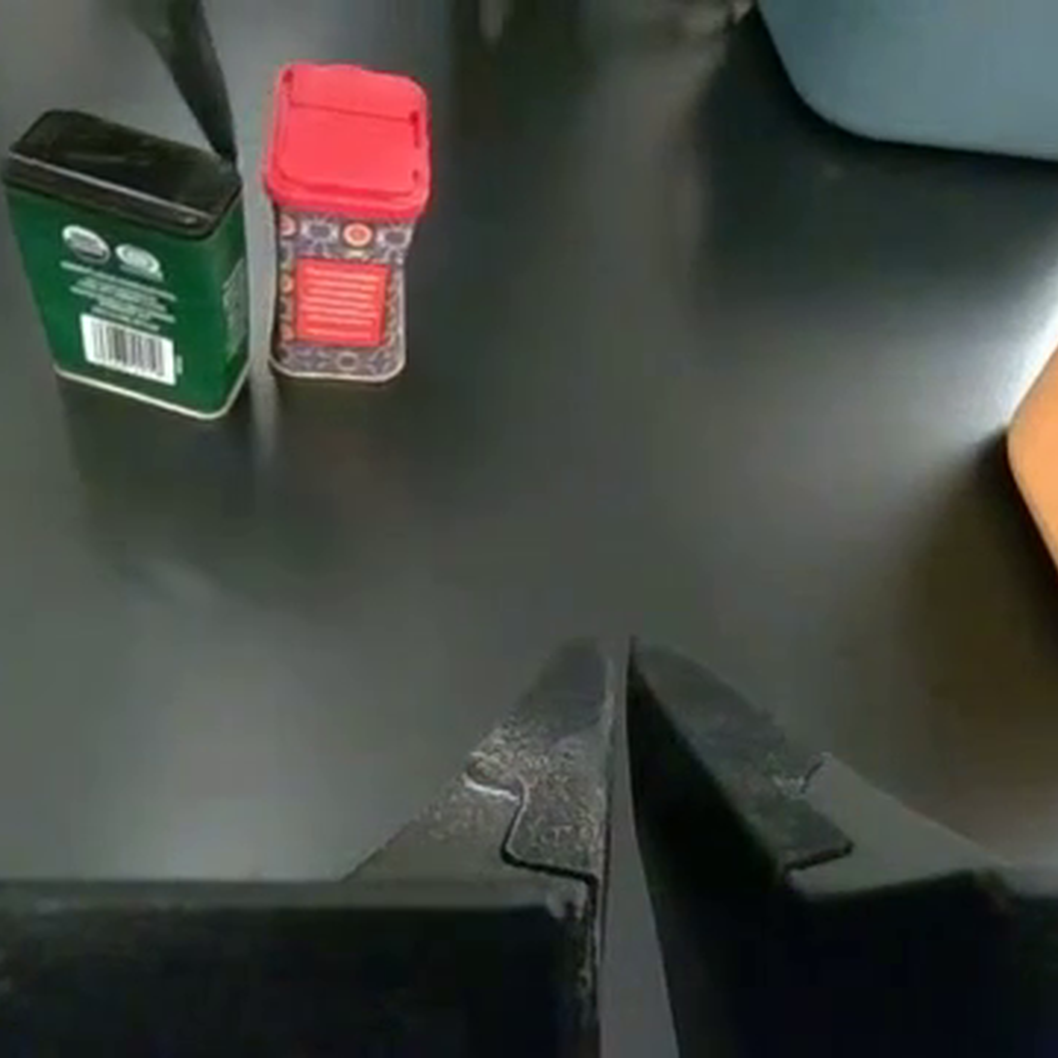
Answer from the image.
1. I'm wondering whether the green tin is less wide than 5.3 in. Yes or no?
Yes.
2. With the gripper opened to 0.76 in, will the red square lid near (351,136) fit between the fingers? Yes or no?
No.
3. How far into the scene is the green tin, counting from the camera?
9.9 in.
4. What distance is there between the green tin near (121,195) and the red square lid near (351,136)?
2.7 in.
